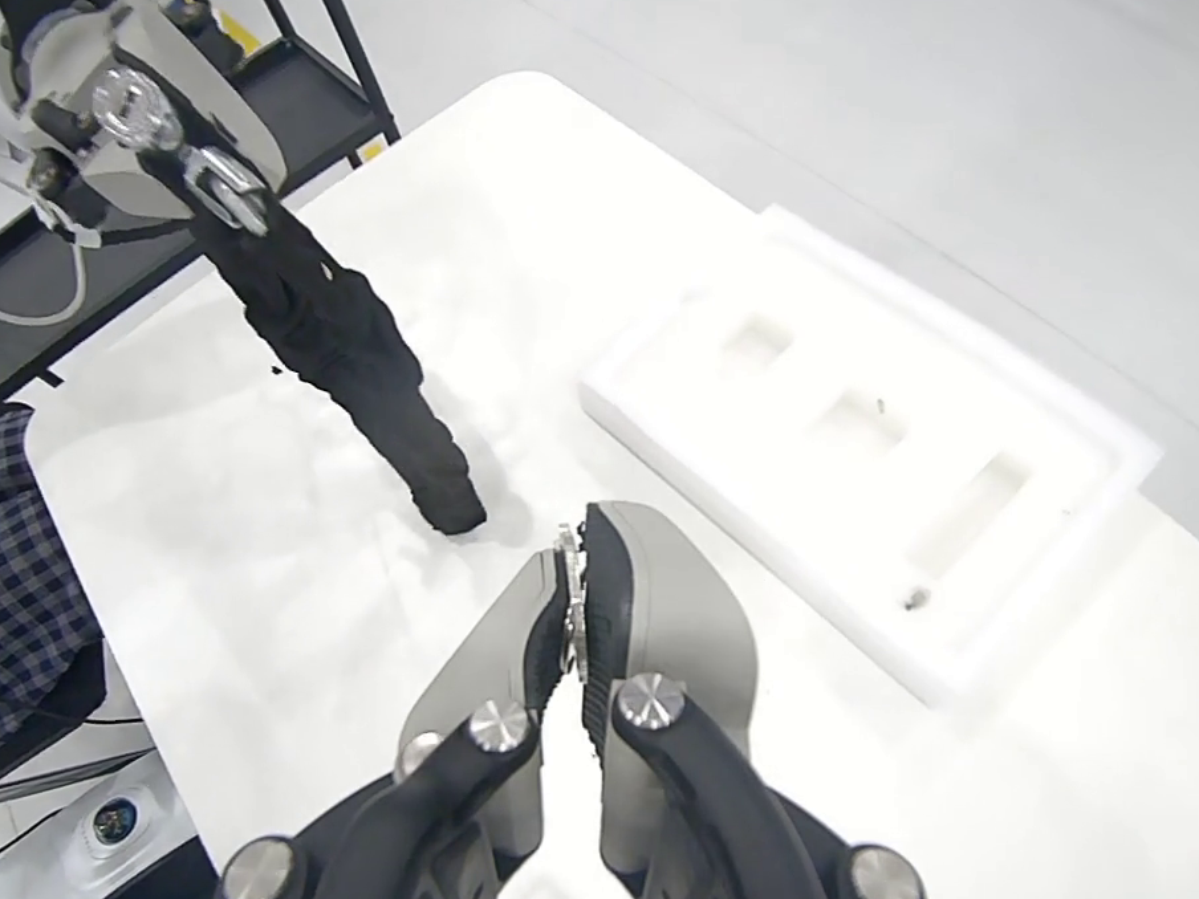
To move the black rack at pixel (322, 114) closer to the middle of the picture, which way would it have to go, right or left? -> right
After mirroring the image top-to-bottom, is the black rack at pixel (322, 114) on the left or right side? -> left
